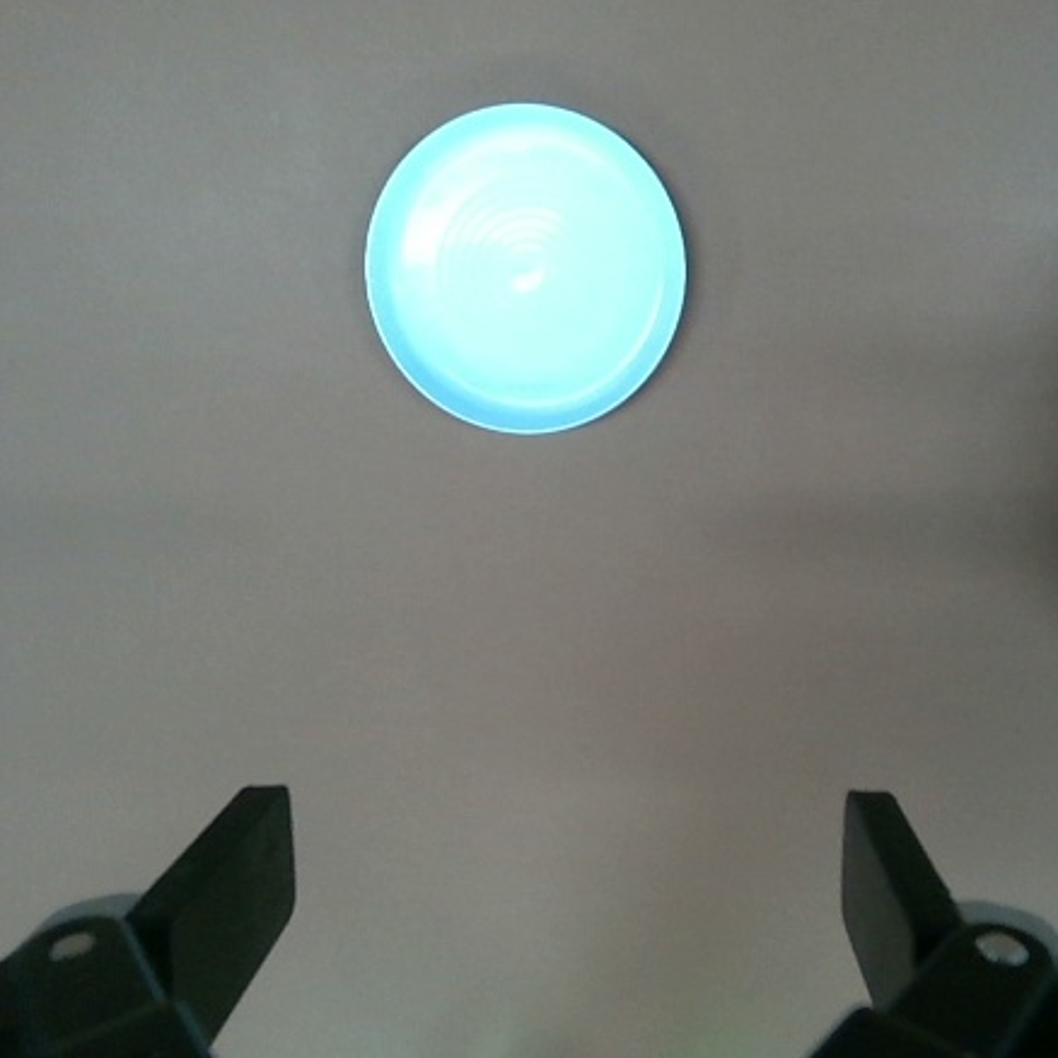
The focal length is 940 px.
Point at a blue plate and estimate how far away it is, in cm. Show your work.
Location: (525, 242)
Edges: (525, 105), (525, 433)
Size in pixels = 433 - 105 = 328 px
Actual size ≈ 18.6 cm
Depth = focal length × actual size / size in pixels = 940 × 18.6 / 328 = 53.3 cm
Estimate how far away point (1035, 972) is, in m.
0.101
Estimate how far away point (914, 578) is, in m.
0.582
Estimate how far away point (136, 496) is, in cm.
59.7
